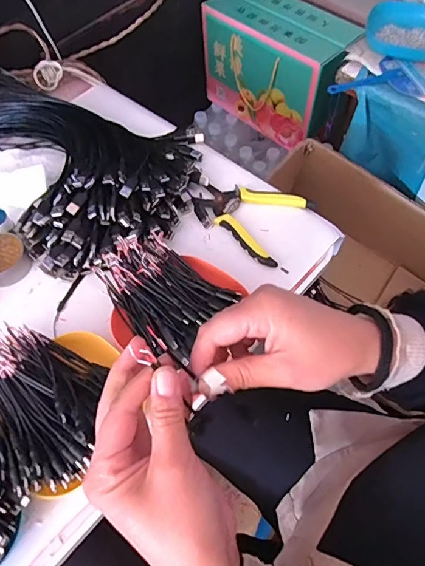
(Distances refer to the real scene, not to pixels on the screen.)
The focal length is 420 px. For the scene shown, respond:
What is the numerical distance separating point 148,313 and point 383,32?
628 mm

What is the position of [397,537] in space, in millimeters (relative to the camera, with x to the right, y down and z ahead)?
(114, 157, 255)

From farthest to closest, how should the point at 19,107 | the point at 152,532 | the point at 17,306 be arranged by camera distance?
the point at 19,107 > the point at 17,306 > the point at 152,532

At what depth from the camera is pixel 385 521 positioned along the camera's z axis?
0.267 metres

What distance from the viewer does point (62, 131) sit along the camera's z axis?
1.978 feet

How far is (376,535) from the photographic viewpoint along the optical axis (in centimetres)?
26.6

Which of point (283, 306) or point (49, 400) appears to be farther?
point (49, 400)

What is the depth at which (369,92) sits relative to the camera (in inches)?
25.60

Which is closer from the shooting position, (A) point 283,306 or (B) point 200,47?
(A) point 283,306

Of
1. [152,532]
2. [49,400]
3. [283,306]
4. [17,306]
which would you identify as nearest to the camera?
[152,532]

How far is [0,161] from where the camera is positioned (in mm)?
606

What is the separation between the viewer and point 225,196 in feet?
1.851

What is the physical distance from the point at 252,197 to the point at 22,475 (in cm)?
40.5

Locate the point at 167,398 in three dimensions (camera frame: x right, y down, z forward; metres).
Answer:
(-0.027, 0.070, 0.256)

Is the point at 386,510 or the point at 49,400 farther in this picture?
the point at 49,400

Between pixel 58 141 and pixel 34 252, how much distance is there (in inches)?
7.95

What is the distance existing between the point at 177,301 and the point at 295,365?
0.646 ft

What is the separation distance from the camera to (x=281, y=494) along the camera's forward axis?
461 mm

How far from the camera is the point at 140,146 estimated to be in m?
0.580

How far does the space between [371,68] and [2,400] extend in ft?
2.260

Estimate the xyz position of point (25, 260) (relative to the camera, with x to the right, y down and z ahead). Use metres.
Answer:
(-0.233, -0.028, 0.524)

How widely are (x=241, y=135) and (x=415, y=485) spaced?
3.054 ft

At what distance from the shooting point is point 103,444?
24.5cm
